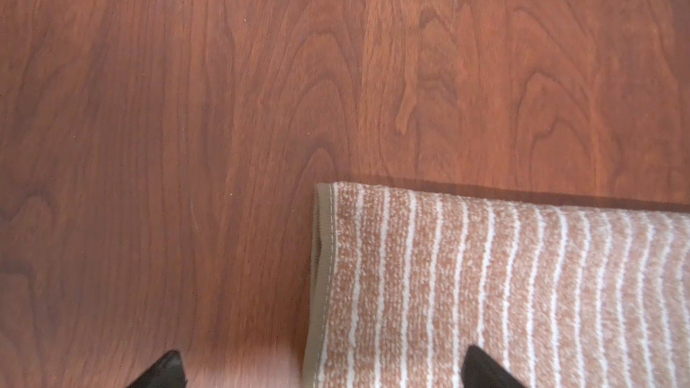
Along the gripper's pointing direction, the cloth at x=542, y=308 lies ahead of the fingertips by 4.5 cm.
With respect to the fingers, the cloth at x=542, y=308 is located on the right.
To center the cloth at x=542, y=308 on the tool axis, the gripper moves 11.3 cm to the right and 2.9 cm down.
